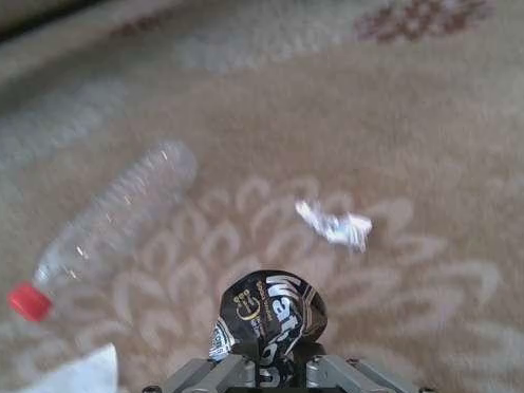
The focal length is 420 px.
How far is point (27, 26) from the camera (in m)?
1.514
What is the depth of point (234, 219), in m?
0.409
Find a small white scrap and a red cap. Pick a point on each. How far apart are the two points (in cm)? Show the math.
Small white scrap: pixel (348, 229), depth: about 34.2 cm
Red cap: pixel (29, 301), depth: about 32.9 cm
Difference in the image plane: about 26.4 cm
Depth difference = 34.2 - 32.9 = 1.3 cm
Straight-line distance = sqrt(difference in the image plane^2 + depth difference^2) = sqrt(26.4^2 + 1.3^2) = 26.4 cm
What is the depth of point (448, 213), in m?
0.342
